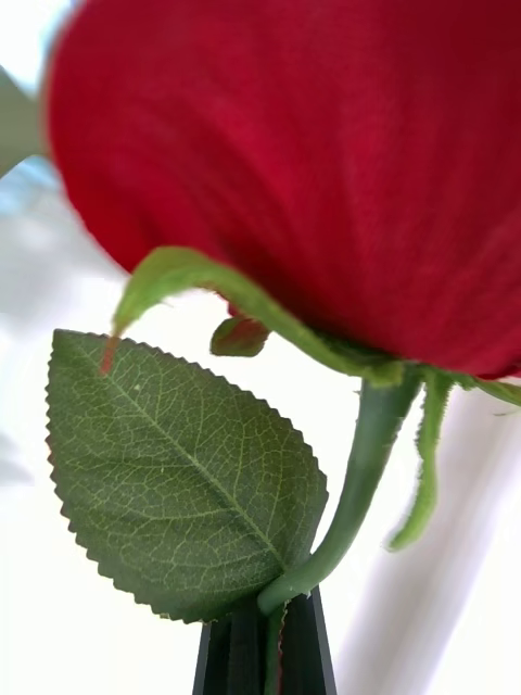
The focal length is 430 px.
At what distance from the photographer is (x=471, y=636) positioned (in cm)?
20.7

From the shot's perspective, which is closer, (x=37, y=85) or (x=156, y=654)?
(x=37, y=85)

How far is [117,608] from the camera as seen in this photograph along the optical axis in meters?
0.207

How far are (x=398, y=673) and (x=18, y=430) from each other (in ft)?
0.723

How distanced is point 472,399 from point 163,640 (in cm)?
18.9

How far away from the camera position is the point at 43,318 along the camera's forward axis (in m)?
0.181

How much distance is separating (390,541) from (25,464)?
17.2 cm

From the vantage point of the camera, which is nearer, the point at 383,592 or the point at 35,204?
the point at 35,204

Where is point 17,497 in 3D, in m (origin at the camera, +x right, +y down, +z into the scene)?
(-0.110, 0.069, 0.197)

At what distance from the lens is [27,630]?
21.0 cm

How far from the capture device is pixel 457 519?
0.197 meters

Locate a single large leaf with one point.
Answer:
(173, 479)

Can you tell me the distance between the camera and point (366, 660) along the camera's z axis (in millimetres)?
212

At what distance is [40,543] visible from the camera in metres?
0.201

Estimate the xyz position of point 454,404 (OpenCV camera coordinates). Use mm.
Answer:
(87, 24, 186)

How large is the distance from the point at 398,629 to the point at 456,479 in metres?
0.083

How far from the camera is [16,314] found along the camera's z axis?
181 millimetres

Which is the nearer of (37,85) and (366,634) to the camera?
(37,85)
